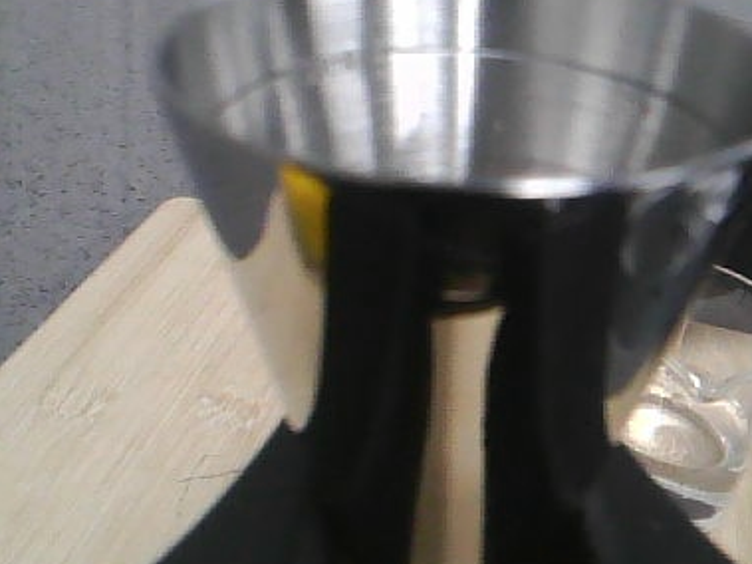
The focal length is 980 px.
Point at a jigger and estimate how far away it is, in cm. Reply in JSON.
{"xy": [493, 271], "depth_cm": 5.7}
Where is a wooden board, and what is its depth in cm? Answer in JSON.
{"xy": [131, 410], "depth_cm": 27.7}
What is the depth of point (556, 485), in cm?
7.3
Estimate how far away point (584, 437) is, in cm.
7.1
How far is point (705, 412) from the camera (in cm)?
26.3
